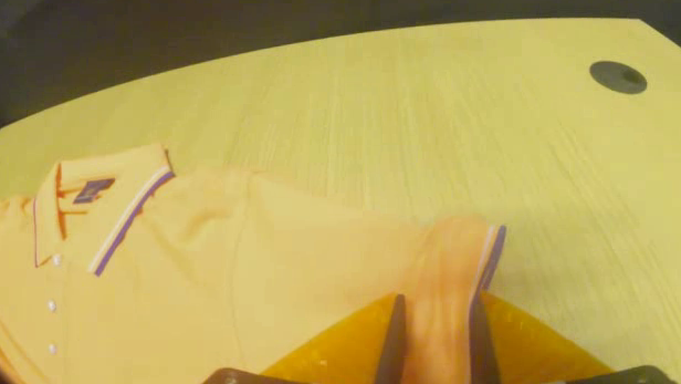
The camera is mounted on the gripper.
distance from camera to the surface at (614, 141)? 16.5 cm from the camera.
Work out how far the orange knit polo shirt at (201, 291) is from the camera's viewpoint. Estimated at 17.0 cm.
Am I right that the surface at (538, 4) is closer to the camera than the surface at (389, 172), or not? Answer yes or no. no
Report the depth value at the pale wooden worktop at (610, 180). That's 15.0 cm.
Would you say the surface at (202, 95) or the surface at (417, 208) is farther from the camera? The surface at (202, 95) lies farther out.
